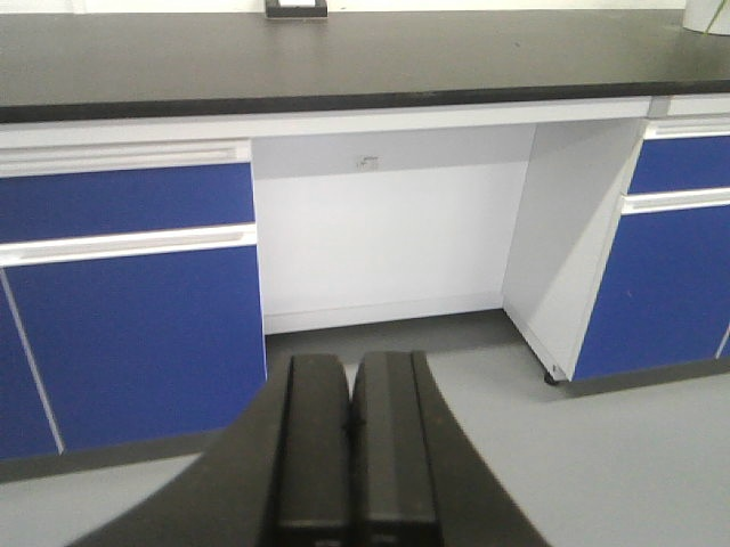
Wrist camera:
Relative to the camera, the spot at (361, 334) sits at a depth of 155 cm.
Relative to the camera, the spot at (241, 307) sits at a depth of 100 cm.
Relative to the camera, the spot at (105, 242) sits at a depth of 89 cm.
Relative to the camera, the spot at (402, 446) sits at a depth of 9 cm.
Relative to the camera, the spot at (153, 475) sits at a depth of 115 cm.
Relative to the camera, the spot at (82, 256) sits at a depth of 89 cm.
